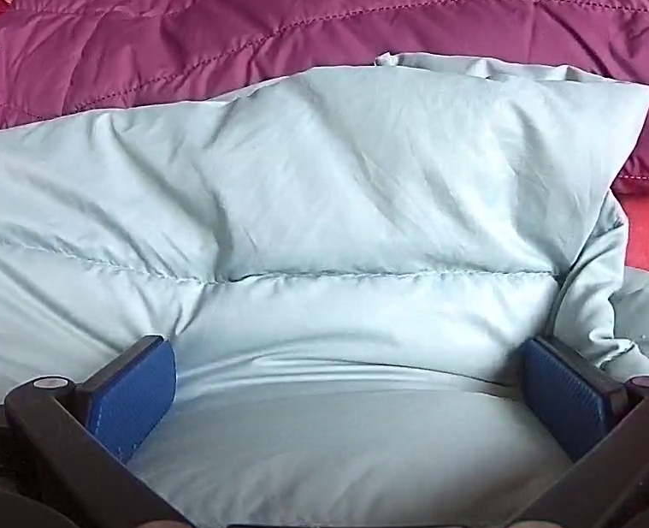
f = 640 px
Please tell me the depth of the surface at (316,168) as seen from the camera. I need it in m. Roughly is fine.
about 0.15 metres
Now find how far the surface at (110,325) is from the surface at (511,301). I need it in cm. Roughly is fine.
about 9 centimetres
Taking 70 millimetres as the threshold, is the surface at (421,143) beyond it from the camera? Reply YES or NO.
YES
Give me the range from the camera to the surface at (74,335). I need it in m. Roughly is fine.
about 0.15 metres
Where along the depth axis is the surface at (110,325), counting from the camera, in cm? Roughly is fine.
about 15 centimetres
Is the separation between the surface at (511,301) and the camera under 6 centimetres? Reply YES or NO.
NO
